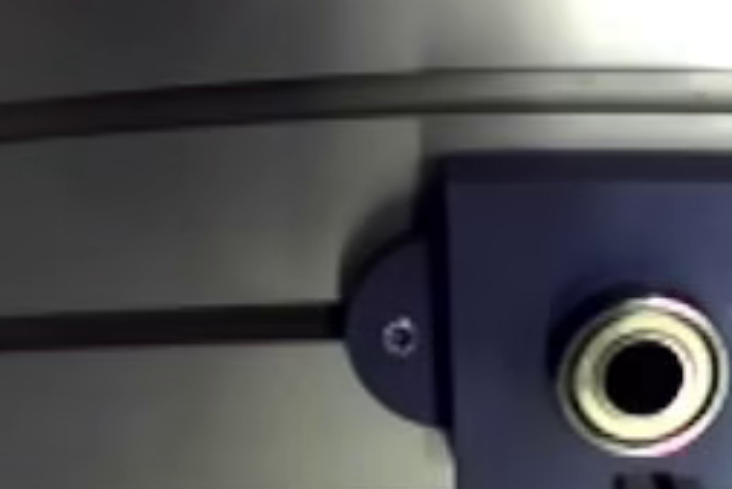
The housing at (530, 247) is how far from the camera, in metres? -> approx. 0.210 metres
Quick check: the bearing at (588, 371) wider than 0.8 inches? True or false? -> true
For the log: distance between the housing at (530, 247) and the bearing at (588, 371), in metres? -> approx. 0.027 metres
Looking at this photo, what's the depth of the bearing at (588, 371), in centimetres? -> approx. 21.5 centimetres
